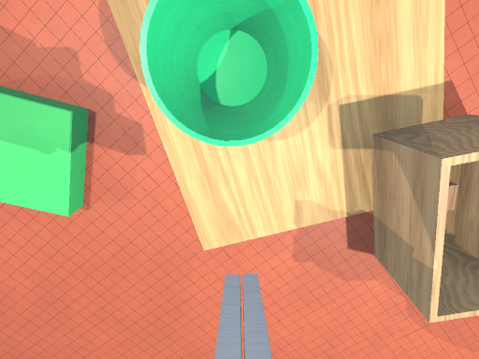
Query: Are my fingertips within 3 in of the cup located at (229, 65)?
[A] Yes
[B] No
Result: B
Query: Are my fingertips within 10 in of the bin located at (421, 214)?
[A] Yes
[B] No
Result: A
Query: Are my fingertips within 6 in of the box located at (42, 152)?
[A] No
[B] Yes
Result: A
